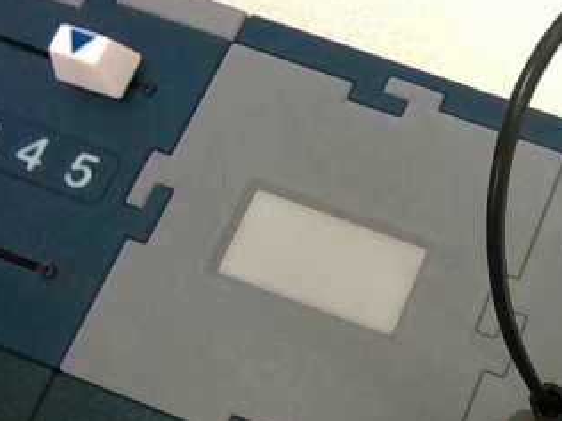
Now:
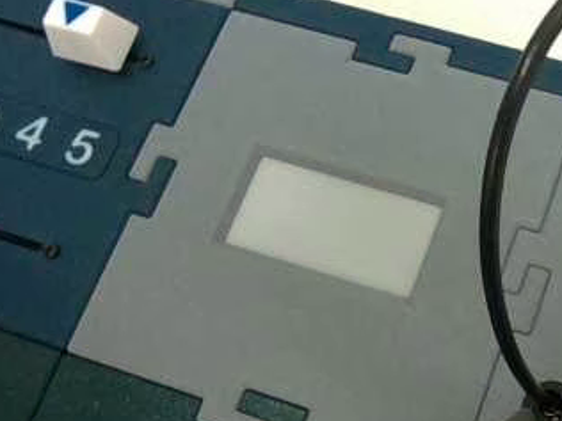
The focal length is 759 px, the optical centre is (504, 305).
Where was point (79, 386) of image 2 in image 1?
[70, 404]
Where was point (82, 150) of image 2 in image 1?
[81, 173]
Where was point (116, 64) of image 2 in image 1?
[118, 92]
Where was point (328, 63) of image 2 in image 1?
[324, 101]
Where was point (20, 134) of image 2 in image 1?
[21, 153]
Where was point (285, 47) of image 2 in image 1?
[283, 83]
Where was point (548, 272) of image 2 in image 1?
[524, 318]
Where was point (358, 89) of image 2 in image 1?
[352, 129]
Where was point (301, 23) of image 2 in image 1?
[300, 61]
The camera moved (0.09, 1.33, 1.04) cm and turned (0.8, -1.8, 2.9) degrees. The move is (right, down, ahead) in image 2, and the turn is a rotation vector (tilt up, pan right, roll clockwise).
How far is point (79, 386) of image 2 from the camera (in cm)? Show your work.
Same point in image 1: (70, 404)
Lens distortion: small
Without the rotation = (70, 404) rotated by (-0.8, 1.8, -2.9) degrees = (106, 434)
Disparity in y = 434 − 386 = 48 px
Pixels from centre = 434 − 305 = 129 px
Depth = (focal length × move down − pixels from centre × move ahead) / disparity = (759 × 1.33 − 129 × 1.04) / 48 = (1009.47 − 134.16) / 48 = 875.31 / 48 = 18.2 cm
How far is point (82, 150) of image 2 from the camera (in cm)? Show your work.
Same point in image 1: (81, 173)
Lens distortion: small
Without the rotation = (81, 173) rotated by (-0.8, 1.8, -2.9) degrees = (107, 207)
Disparity in y = 207 − 150 = 57 px
Pixels from centre = 207 − 305 = -98 px
Depth = (focal length × move down − pixels from centre × move ahead) / disparity = (759 × 1.33 − (-98) × 1.04) / 57 = (1009.47 − (-101.92)) / 57 = 1111.39 / 57 = 19.5 cm
